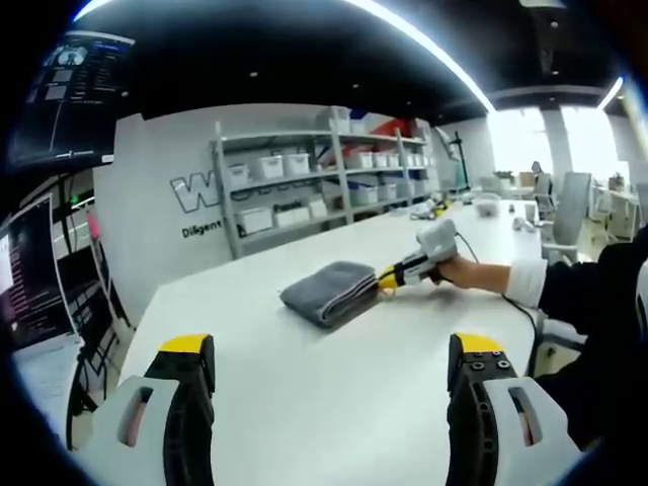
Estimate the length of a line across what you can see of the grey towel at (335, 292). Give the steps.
True span ≈ 18.1 cm
Edges: (298, 313), (374, 272)
Span in the image = sqrt((374 - 298)^2 + (313 - 272)^2) = 86 px
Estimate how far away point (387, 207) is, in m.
3.82
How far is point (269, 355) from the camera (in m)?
0.33
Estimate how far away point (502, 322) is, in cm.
25.6
